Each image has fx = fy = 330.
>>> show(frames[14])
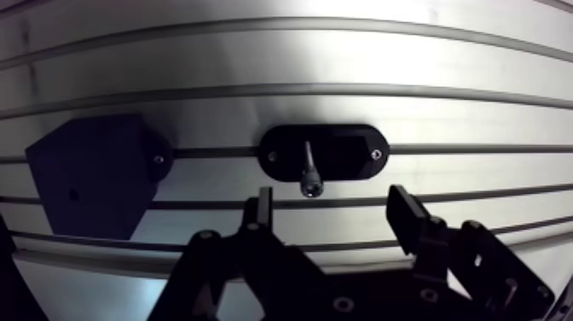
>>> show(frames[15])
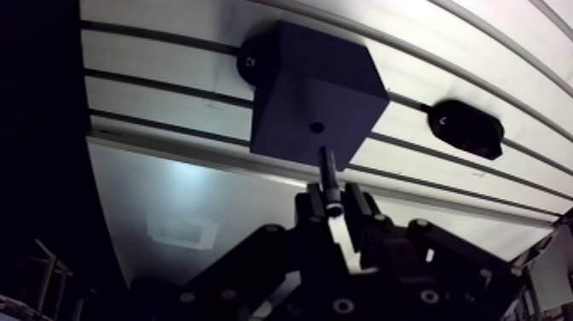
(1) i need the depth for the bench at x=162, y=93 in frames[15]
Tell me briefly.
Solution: About 28.1 cm.
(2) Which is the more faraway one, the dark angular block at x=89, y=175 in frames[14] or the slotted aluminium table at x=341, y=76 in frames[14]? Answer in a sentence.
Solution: The slotted aluminium table is more distant.
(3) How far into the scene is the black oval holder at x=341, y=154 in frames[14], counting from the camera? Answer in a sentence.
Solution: It's 24.9 cm away.
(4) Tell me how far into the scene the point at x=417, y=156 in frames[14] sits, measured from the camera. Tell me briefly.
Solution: Roughly 26.3 cm.
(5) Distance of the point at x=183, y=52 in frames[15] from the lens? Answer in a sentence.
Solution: The point at x=183, y=52 in frames[15] sits about 24.9 cm away.
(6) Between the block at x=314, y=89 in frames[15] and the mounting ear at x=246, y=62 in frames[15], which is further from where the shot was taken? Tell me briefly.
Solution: the mounting ear
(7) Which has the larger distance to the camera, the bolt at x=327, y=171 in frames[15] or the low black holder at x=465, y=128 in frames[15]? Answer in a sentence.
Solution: The low black holder is farther.
